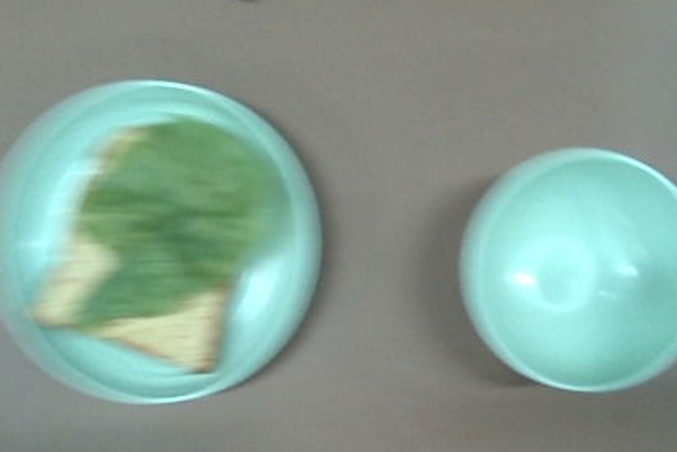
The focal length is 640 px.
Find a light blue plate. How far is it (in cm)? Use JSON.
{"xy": [35, 199], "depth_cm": 40.5}
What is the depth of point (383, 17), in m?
0.410
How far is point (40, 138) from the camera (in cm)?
39.9
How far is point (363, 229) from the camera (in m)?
0.413
